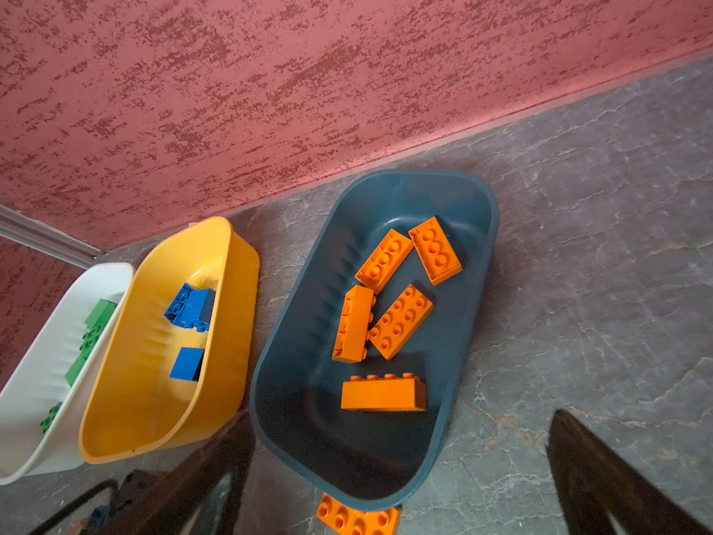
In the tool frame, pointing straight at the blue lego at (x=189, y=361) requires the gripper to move down.
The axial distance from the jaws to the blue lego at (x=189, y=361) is 189 millimeters.
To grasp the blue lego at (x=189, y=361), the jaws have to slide left.
